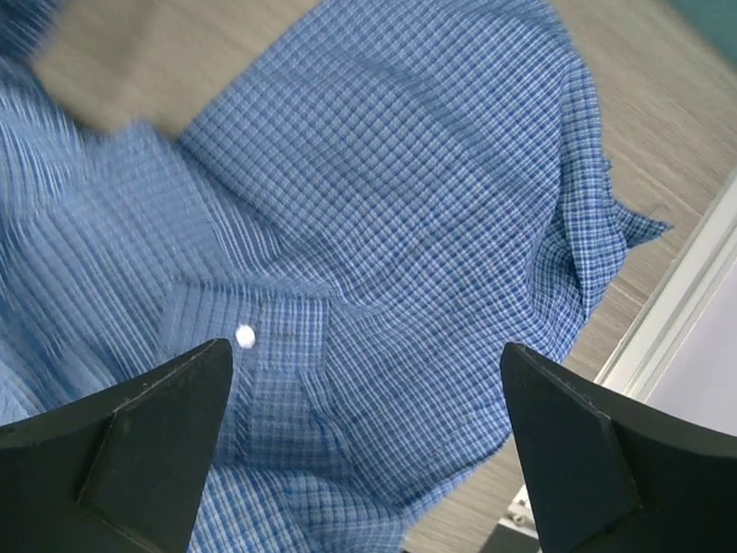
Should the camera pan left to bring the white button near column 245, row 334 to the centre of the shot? yes
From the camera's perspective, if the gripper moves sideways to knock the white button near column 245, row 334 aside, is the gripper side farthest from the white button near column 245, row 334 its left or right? right
